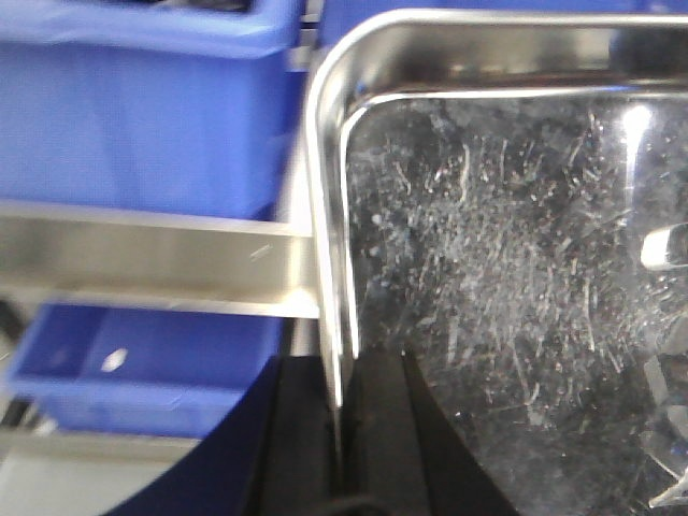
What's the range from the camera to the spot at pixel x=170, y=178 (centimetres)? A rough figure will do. 38 cm.
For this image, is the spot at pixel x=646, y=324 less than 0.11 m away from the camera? No.
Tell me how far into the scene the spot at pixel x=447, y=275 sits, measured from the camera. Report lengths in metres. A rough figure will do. 0.15 m.
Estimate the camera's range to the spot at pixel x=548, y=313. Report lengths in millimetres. 154 mm.
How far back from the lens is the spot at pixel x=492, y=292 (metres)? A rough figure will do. 0.15 m.
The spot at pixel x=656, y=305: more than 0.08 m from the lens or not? Yes.
